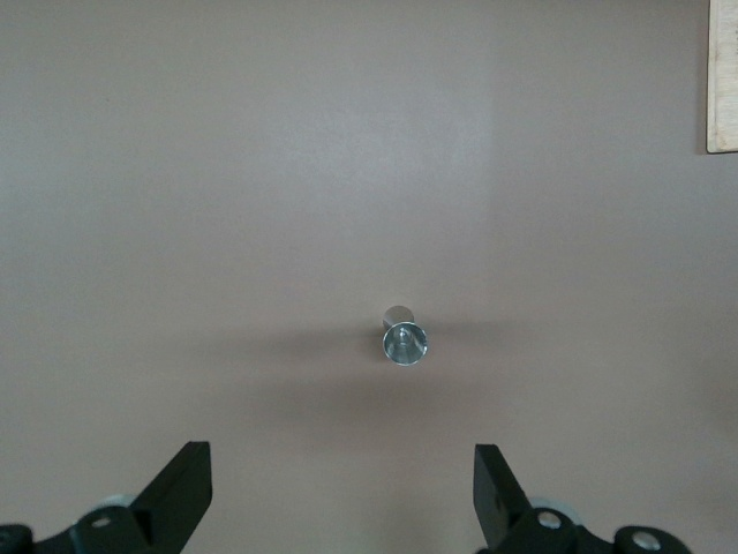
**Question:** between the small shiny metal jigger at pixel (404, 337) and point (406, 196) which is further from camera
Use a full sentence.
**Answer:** Between the small shiny metal jigger at pixel (404, 337) and point (406, 196), the object deeper in the scene is point (406, 196).

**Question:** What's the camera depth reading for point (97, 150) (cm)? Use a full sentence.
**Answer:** The photo places point (97, 150) at a depth of 55.4cm.

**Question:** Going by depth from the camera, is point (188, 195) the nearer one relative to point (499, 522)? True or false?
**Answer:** False.

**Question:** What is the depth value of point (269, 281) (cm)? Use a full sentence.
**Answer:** Point (269, 281) has a depth from the camera of 58.4cm.

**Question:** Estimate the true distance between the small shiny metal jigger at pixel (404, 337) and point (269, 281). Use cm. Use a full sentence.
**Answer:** The distance of the small shiny metal jigger at pixel (404, 337) from point (269, 281) is about 20.4cm.

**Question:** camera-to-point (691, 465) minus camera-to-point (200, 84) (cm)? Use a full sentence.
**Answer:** The additional distance from the camera to point (691, 465), beyond point (200, 84), is 9.3cm.

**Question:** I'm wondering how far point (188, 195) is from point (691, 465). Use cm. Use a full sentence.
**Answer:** The distance of point (691, 465) from point (188, 195) is about 79.4cm.

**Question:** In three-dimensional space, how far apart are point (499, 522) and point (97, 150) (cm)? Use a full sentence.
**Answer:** The 3D distance between point (499, 522) and point (97, 150) comes to 62.0cm.

